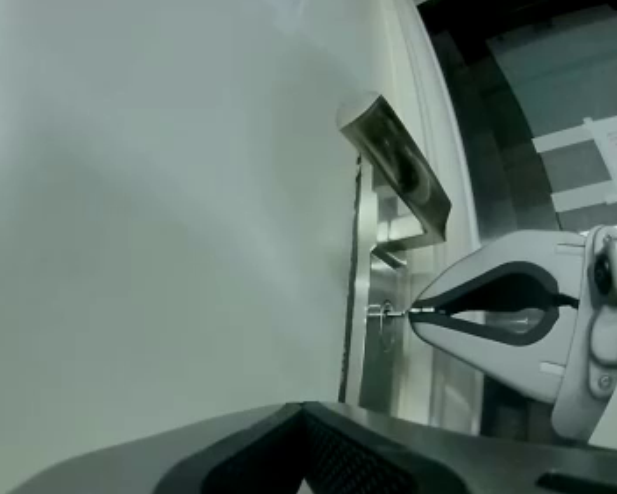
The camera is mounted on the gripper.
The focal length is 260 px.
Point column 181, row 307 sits 10cm from the camera.
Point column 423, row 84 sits 37cm from the camera.
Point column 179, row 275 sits 10cm from the camera.
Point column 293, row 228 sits 16cm from the camera.
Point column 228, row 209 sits 13cm from the camera.
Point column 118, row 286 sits 8cm from the camera.
